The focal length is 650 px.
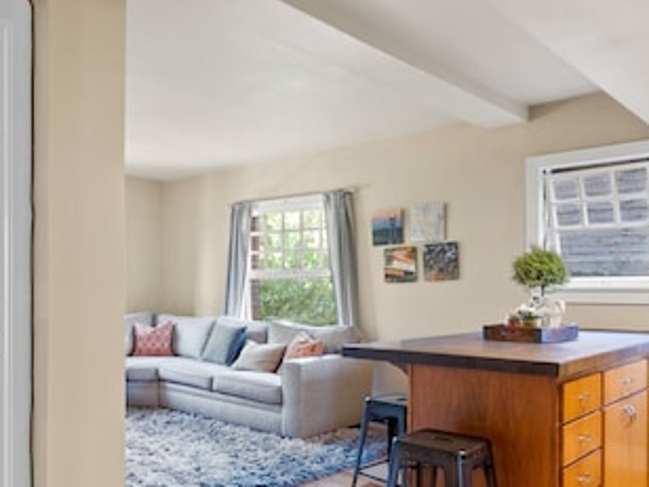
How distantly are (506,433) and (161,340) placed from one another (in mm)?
4249

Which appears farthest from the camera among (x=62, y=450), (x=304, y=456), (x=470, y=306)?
(x=470, y=306)

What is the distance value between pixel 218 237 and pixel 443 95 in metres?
3.32

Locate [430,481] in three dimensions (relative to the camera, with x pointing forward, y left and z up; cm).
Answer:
(266, -42, -97)

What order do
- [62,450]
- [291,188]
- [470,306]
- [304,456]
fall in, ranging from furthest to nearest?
[291,188]
[470,306]
[304,456]
[62,450]

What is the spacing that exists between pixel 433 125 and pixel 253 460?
2.89 meters

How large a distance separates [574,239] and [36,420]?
12.8 ft

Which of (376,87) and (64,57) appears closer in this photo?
(64,57)

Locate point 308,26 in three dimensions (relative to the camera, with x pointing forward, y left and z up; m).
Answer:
(2.87, 0.09, 0.92)

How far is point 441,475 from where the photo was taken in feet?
9.02

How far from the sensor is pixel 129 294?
6.69 metres

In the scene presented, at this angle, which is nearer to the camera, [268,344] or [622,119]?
[622,119]

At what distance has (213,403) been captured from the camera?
5094 millimetres

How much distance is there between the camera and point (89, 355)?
6.29 ft

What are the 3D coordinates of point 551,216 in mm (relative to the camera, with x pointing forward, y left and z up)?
(4780, -1516, 167)

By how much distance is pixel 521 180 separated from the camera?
4.83 metres

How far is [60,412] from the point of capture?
1819 mm

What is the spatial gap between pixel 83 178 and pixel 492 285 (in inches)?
142

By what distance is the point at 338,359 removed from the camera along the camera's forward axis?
501cm

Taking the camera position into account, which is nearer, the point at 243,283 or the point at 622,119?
the point at 622,119

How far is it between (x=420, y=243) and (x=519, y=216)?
0.81m

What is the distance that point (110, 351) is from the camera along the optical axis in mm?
1982

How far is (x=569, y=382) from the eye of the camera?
255 centimetres
